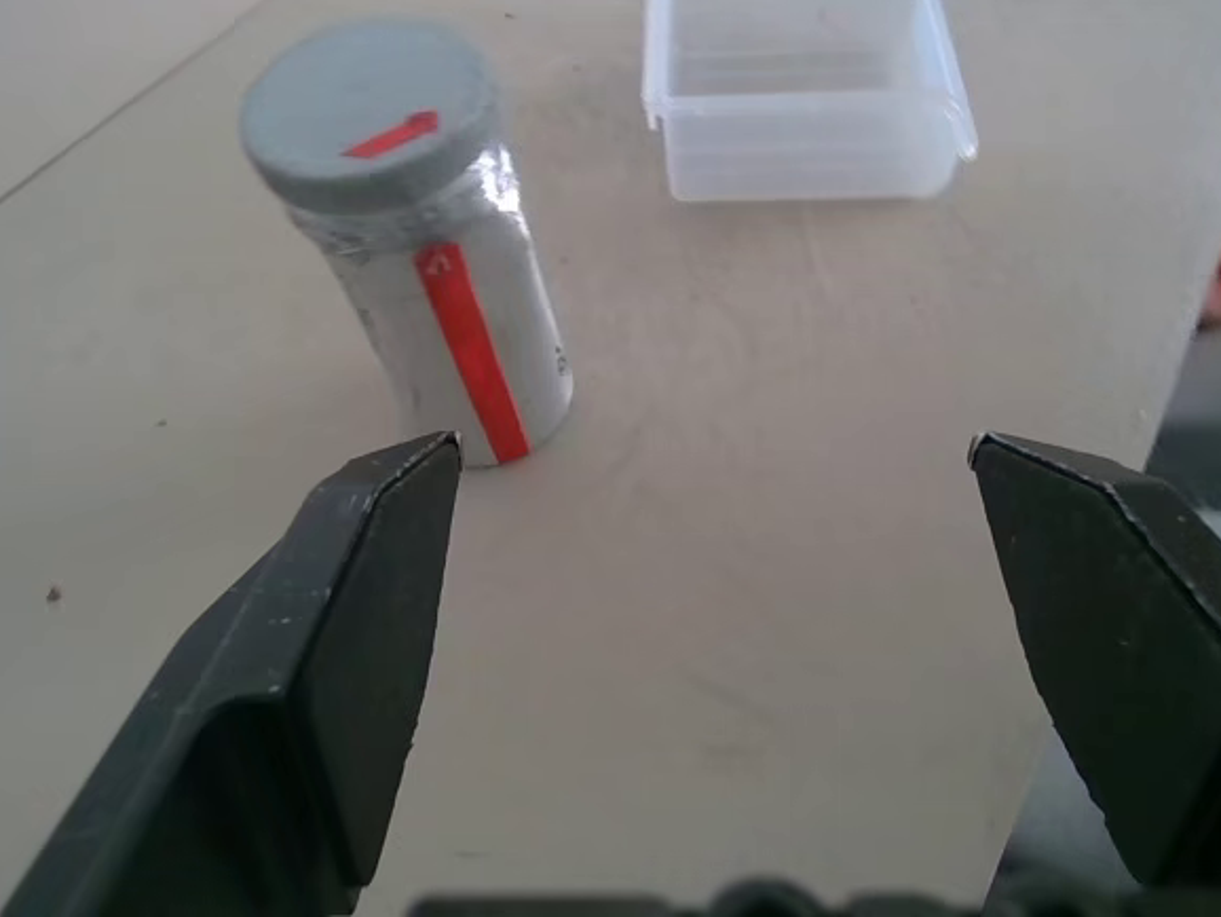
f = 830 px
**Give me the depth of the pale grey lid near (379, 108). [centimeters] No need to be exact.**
16 cm.

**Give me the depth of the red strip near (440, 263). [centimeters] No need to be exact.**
18 cm.

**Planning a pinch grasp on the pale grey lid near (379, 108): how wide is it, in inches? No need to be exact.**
About 2 in across.

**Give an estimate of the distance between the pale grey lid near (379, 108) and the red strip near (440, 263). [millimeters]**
Estimated: 33 mm.

